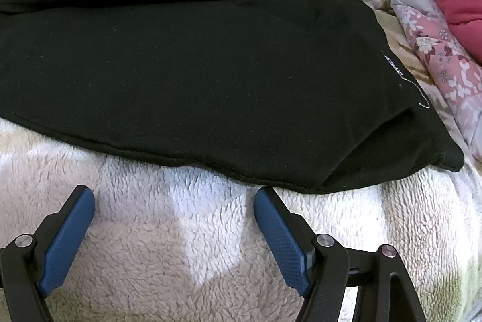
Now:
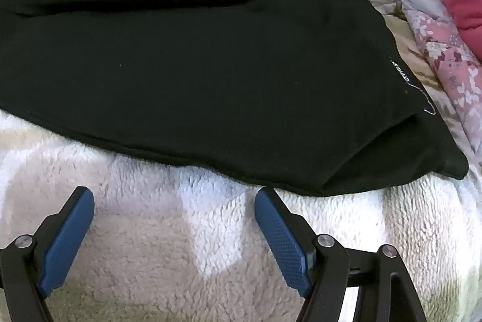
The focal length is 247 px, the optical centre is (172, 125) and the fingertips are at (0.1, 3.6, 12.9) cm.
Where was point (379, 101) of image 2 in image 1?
[374, 96]
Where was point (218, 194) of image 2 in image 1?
[217, 196]
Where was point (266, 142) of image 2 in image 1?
[263, 139]
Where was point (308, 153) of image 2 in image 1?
[306, 150]
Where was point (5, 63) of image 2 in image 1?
out of view
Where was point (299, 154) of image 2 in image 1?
[298, 150]
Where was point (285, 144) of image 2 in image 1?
[283, 141]
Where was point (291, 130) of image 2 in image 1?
[288, 126]
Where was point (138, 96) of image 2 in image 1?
[128, 95]
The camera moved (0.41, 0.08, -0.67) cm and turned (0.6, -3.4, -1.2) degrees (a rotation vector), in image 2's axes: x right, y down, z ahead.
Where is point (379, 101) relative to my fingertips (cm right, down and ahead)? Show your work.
Same point in image 1: (374, 96)
Lens distortion: large, but it mostly cancels out here
Corrected for the turn = (374, 96) rotated by (-0.6, 3.4, 1.2) degrees = (400, 102)
Shift in x = 400 - 379 = 21 px
Pixels from centre = 400 - 172 = 228 px
Depth = (focal length * move right - pixels from centre * move ahead) / shift = (247 * 0.41 - 228 * (-0.67)) / 21 = (101.27 - (-152.76)) / 21 = 254.03 / 21 = 12.1 cm
Right of the camera ~ 13.8 cm
Down from the camera ~ -1.6 cm
From the fingertips = (right, down, depth) - fingertips = (13.8, -1.6, 12.1) - (0.1, 3.6, 12.9) = (13.7, -5.2, -0.8) cm
Between the fingers? no
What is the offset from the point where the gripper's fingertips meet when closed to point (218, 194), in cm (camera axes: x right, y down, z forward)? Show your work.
Same point in image 1: (217, 196)
Lens distortion: too large to triangulate
Depth by eye ~ 11.9 cm
Right of the camera ~ 2.3 cm
Down from the camera ~ 3.5 cm
From the fingertips = (right, down, depth) - fingertips = (2.3, 3.5, 11.9) - (0.1, 3.6, 12.9) = (2.2, -0.1, -1.0) cm
Between the fingers? maybe
